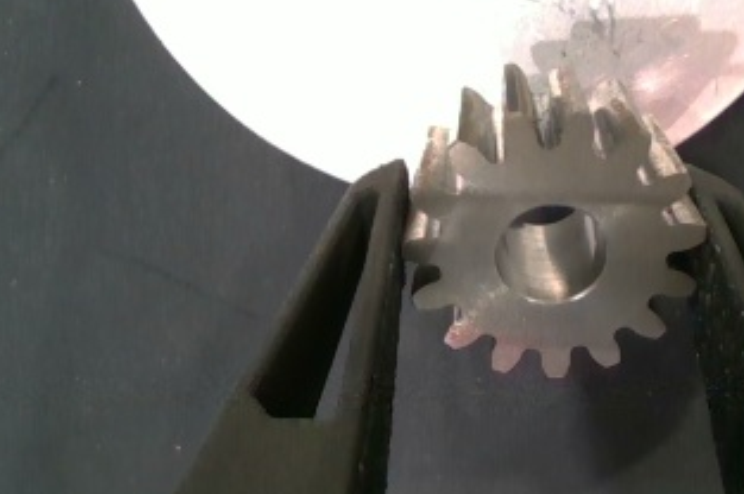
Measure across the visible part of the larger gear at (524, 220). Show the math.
Real size ~ 3.9 cm
Opposite edges: (414, 207), (700, 242)
Size in pixels = sqrt((700 - 414)**2 + (242 - 207)**2) = 288 px
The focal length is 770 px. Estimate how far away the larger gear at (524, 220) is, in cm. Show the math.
Distance from the camera = focal length * real size / size in pixels = 770 * 3.9 / 288 = 10.4 cm
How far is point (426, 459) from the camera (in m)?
0.206
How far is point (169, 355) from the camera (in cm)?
19.3
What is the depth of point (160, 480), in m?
0.210
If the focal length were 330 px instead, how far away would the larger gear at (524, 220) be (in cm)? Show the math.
Distance from the camera = focal length * real size / size in pixels = 330 * 3.9 / 288 = 4.5 cm
